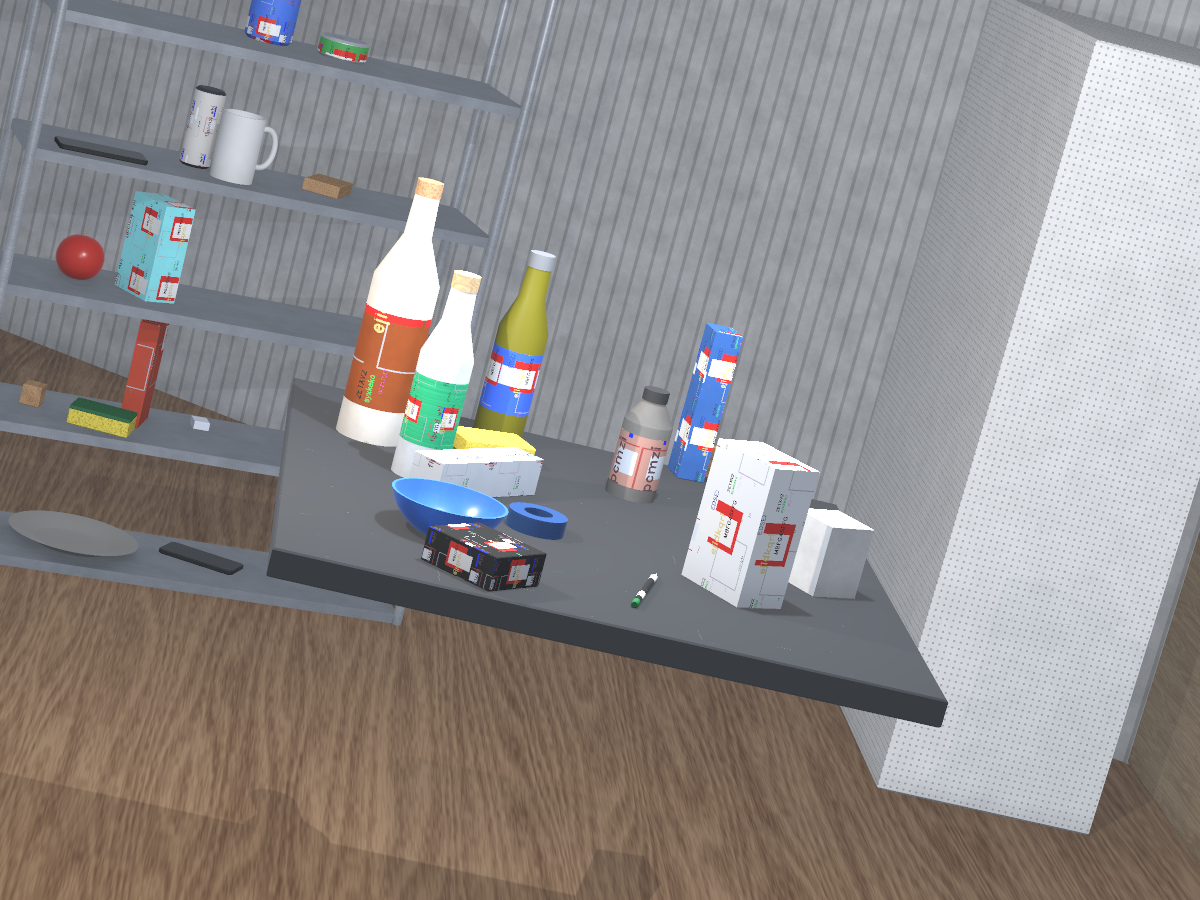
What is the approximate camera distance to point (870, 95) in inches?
226.76

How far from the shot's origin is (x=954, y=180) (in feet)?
18.355

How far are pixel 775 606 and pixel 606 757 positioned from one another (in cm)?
179.1

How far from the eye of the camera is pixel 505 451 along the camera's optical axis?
131.90 inches

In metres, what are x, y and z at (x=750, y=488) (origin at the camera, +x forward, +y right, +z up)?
(3.121, 0.155, -0.040)

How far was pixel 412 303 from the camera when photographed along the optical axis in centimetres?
337.2

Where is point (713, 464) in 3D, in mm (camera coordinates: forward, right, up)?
(3168, 119, -15)

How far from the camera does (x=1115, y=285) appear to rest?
4932 millimetres

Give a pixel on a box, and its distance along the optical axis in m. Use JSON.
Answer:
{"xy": [481, 469], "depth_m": 3.279}

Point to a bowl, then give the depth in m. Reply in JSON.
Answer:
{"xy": [444, 504], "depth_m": 3.158}

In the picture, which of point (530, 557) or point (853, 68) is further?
point (853, 68)

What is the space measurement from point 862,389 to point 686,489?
227.3cm

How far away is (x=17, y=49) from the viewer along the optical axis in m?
6.618

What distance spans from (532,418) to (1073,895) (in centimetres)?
176.0

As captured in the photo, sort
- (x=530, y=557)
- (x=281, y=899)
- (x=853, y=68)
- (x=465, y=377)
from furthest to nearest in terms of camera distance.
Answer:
(x=853, y=68) → (x=281, y=899) → (x=465, y=377) → (x=530, y=557)

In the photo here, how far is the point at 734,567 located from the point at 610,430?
2.940 m

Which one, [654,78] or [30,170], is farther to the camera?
[654,78]

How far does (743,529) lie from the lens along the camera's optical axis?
3.126m

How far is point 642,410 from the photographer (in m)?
3.450
